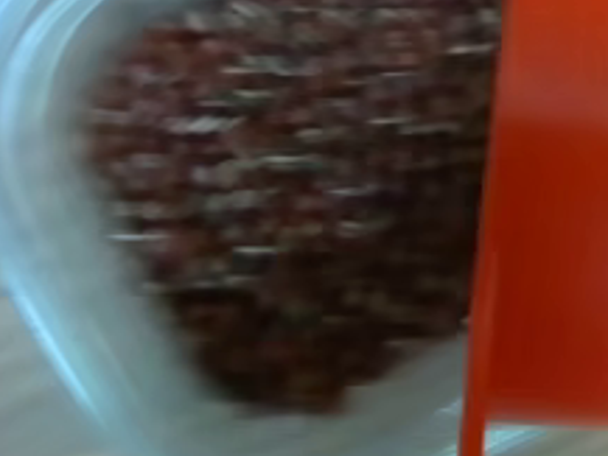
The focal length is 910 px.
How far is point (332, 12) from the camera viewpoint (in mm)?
203

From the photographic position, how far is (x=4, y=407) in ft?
0.791

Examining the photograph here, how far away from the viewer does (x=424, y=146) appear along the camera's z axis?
20.0cm

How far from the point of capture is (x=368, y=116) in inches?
7.91

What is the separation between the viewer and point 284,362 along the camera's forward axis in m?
0.199

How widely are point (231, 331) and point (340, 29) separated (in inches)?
2.71

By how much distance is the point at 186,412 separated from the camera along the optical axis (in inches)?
7.52

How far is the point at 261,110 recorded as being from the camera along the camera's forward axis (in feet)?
0.658

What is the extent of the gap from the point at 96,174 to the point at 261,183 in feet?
0.107

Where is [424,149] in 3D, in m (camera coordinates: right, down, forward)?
(0.027, -0.017, 0.200)

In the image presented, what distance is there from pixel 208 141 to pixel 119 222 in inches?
0.97

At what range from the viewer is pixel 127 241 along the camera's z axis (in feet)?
0.647

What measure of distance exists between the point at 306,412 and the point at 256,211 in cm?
4.4

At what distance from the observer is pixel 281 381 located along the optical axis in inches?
7.80

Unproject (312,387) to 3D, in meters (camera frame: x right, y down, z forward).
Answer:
(0.002, 0.035, 0.199)

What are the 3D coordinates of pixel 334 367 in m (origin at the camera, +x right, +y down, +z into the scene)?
(0.007, 0.031, 0.200)

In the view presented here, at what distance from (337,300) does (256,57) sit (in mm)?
54
